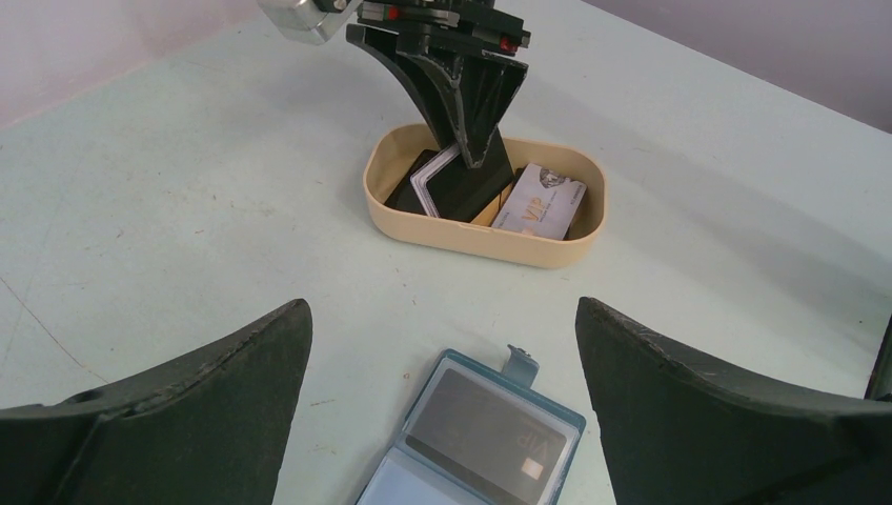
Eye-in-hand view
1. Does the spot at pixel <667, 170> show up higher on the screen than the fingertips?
Yes.
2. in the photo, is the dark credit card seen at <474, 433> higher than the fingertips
No.
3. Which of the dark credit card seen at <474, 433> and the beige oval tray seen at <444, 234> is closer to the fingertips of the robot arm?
Comparing the dark credit card seen at <474, 433> with the beige oval tray, the fingertips are nearer to the dark credit card.
